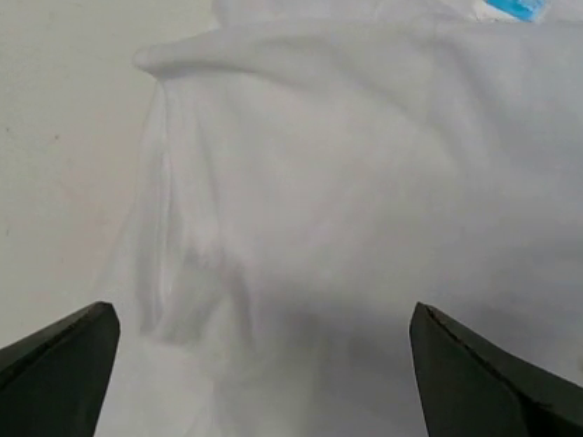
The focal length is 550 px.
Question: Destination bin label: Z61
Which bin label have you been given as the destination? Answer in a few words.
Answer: Z61

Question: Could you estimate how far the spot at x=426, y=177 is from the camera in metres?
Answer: 0.233

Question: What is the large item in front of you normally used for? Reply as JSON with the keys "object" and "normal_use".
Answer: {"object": "white fabric item", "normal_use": "probably wearing as clothing or use as a household cloth; its exact type isn't clear"}

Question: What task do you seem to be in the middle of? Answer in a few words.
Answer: Probably handling or folding fabric

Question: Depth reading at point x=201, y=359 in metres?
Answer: 0.275

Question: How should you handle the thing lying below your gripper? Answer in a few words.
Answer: Pinch an edge gently, avoid snagging

